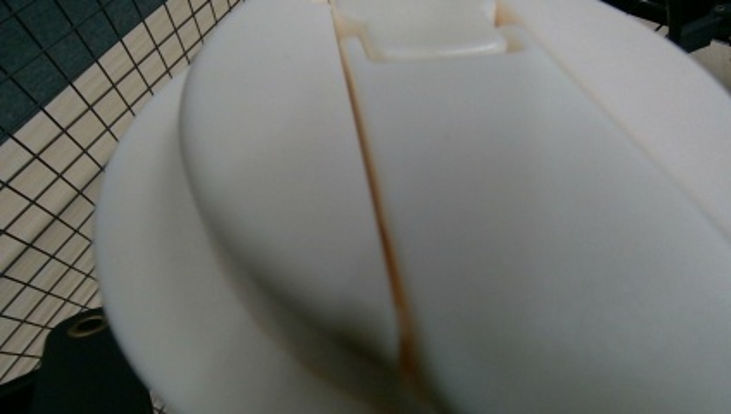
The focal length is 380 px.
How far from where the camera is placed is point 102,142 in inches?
10.67

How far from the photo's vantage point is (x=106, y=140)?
10.69 inches

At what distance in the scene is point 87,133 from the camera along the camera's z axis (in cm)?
27.4

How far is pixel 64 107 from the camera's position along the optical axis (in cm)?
28.4

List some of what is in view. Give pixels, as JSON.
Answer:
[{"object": "lid", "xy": [431, 214]}]

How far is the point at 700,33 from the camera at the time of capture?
0.902ft
